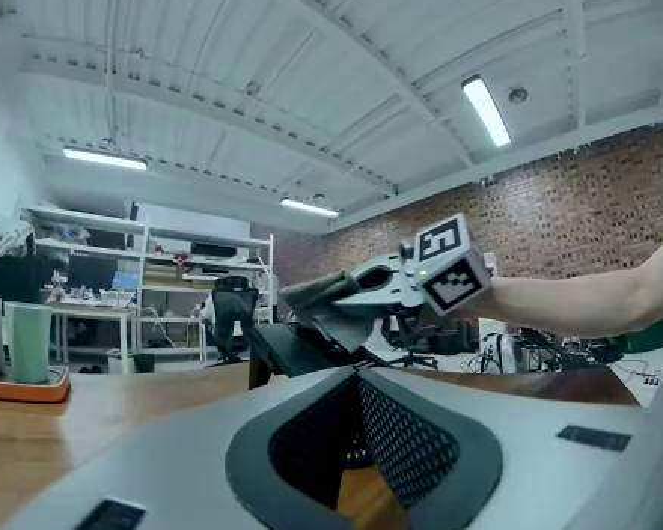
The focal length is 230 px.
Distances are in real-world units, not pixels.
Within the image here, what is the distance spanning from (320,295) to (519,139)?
389.6 cm

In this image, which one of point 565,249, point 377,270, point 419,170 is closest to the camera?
point 377,270

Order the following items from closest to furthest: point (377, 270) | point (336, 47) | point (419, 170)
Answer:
point (377, 270), point (336, 47), point (419, 170)

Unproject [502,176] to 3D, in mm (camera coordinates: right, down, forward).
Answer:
(2426, -1268, 2578)

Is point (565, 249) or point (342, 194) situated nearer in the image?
point (565, 249)

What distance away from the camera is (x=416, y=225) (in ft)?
11.996

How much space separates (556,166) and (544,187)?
363 millimetres

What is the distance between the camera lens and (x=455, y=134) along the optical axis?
2.493 metres

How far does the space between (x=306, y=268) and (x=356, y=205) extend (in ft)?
7.019

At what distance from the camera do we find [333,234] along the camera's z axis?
5.236m

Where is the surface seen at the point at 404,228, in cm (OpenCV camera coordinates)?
(128.3, -65.4, 383.7)

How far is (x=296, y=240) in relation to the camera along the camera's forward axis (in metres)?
6.403

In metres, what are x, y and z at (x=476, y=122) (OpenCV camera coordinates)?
(1.791, -1.809, 2.207)

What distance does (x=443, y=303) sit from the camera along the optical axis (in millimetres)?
214

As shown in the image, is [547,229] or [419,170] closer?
[547,229]

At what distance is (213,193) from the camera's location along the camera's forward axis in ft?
12.232

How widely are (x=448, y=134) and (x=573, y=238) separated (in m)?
2.101

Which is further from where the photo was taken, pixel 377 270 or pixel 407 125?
pixel 407 125

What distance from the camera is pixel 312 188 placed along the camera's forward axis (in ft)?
13.670

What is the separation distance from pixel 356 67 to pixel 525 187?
2.649 meters

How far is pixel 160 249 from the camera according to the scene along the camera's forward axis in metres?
2.855

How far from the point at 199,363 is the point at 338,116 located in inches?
142.76

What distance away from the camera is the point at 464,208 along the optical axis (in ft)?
9.919
